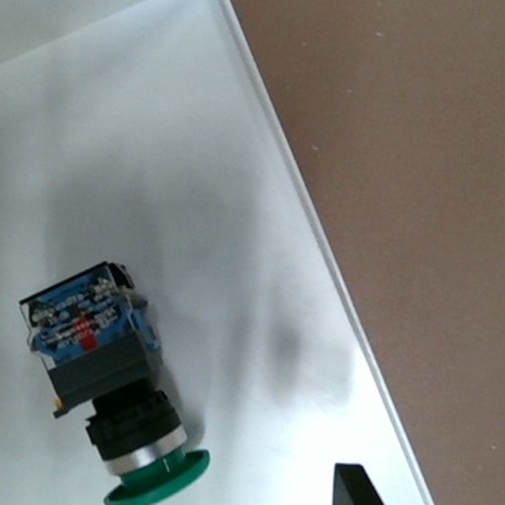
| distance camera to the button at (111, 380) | 18.6 cm |
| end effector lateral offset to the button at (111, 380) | left 2.0 cm |
